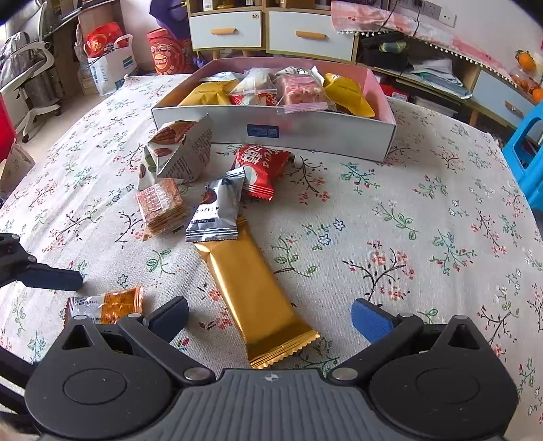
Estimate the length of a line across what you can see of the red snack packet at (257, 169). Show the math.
True size: about 3.6 cm
Edges: (234, 163), (278, 176)
Apparent size = sqrt((278 - 234)^2 + (176 - 163)^2) = 46 px
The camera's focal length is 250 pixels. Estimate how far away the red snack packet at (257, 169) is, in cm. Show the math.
Depth = focal length * true size / apparent size = 250 * 3.6 / 46 = 19.6 cm
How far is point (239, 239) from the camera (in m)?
0.168
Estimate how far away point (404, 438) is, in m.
0.032
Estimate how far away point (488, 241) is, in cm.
18.2
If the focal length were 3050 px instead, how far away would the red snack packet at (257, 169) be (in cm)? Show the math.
Depth = focal length * true size / apparent size = 3050 * 3.6 / 46 = 238.7 cm
